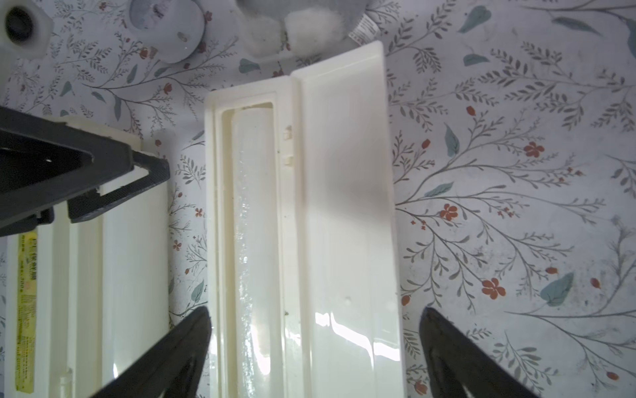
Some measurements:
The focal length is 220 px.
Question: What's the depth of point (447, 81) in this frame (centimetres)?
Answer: approximately 22.8cm

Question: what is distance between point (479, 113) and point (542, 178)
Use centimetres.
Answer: approximately 7.8cm

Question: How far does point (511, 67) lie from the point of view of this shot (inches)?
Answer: approximately 8.4in

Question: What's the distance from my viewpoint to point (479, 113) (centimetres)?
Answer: approximately 21.9cm

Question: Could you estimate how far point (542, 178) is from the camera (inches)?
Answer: approximately 8.0in

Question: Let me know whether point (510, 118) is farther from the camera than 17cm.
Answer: yes

